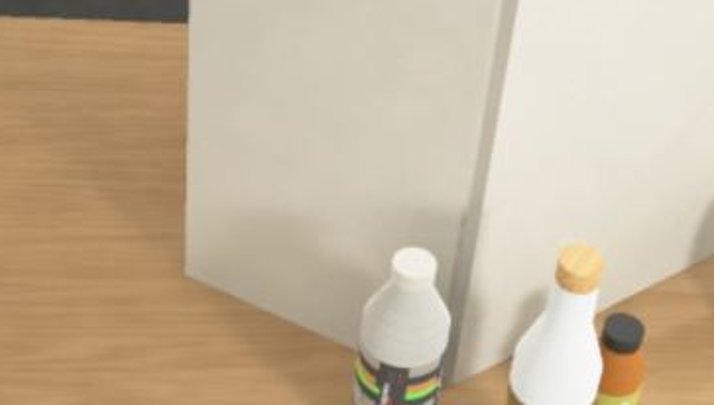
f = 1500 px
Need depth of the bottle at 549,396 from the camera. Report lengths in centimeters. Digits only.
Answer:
100.3
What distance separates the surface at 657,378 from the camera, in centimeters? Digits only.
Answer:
120.6
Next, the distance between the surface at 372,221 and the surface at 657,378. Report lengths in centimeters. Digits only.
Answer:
27.9
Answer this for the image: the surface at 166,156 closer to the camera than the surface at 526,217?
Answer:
no
